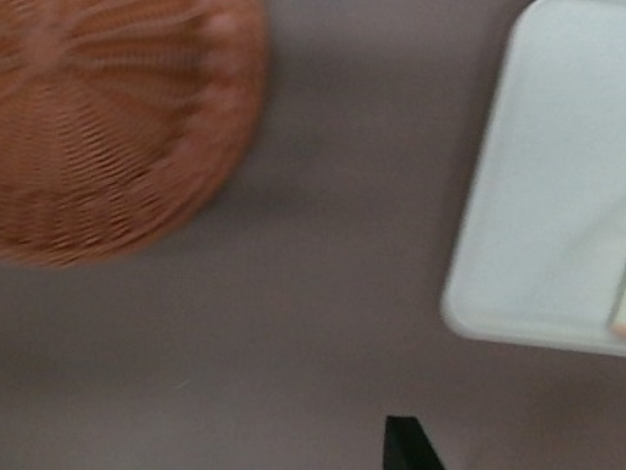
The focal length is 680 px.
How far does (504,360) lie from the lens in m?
0.585

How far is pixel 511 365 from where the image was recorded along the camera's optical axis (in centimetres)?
58.7

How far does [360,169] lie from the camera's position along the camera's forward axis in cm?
50.8

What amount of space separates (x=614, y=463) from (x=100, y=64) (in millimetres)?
549

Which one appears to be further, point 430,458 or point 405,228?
point 405,228

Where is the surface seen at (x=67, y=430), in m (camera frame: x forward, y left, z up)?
(0.596, 0.221, -0.175)

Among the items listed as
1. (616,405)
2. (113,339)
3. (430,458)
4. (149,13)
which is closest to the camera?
(430,458)

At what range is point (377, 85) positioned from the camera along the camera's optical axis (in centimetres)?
48.3

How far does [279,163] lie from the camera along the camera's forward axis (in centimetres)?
50.3

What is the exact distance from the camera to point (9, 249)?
0.457 meters

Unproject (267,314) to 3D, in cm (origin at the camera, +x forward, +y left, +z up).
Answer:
(55.6, 3.8, -6.4)

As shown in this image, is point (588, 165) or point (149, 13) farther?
point (588, 165)

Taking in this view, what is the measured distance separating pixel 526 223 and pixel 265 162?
0.202 meters

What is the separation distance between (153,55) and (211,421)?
322mm

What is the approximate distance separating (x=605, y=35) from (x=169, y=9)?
295mm

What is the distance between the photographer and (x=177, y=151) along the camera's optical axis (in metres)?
0.471

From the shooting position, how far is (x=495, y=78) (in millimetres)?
486

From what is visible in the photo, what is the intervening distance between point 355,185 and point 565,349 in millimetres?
229

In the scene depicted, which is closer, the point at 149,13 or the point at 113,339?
the point at 149,13

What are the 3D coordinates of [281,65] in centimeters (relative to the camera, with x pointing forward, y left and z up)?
(47.3, 2.3, 11.9)

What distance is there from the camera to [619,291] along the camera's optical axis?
56.1 centimetres

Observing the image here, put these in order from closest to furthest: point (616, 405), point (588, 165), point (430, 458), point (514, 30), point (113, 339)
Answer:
point (430, 458) < point (514, 30) < point (588, 165) < point (113, 339) < point (616, 405)

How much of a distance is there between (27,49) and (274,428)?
0.374m
